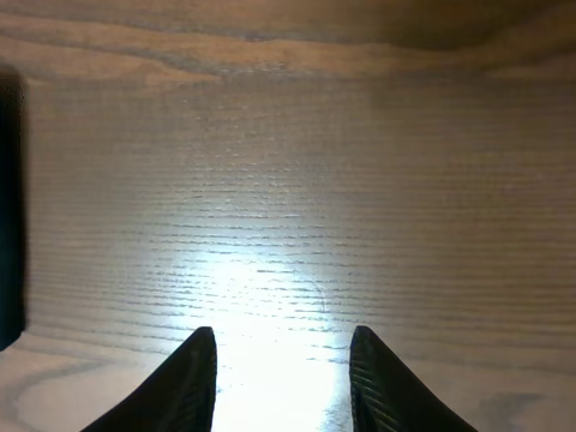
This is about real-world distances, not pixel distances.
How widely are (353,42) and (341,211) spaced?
90mm

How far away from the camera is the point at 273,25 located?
0.666 feet

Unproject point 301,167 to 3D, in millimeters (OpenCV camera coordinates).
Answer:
(8, -27, 217)

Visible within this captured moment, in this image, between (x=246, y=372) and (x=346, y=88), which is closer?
(x=346, y=88)

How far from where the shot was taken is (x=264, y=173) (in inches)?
8.67

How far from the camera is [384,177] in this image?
0.701 feet

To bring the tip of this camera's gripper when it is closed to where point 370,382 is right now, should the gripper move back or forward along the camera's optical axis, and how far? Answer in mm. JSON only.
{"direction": "back", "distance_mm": 20}

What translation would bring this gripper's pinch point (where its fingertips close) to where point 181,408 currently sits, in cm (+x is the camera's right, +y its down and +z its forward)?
(-1.7, -0.2, -3.0)

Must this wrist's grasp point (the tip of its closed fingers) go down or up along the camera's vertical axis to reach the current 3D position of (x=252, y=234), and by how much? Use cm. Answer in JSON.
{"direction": "up", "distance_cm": 2.4}

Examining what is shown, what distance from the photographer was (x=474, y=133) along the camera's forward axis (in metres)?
0.204

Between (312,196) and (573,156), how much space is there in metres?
0.136

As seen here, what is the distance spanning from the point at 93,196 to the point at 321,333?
162 mm

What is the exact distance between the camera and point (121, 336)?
0.253m

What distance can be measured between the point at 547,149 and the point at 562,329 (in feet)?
0.338

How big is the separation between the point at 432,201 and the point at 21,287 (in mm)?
265

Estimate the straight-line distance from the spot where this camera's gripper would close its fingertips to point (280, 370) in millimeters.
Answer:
164

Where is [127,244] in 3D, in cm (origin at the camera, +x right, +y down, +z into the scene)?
(-9.9, 1.7, 23.9)

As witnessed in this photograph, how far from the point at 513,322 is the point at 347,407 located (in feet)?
0.367

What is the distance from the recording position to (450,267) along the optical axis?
0.220 m

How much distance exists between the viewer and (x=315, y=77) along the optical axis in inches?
8.12

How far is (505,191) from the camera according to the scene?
0.684ft

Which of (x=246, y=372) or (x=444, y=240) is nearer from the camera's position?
(x=444, y=240)

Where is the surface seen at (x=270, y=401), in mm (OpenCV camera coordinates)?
(-11, 120, 252)

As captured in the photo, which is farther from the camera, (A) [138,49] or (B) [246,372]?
(B) [246,372]

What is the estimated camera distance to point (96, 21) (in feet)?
0.695
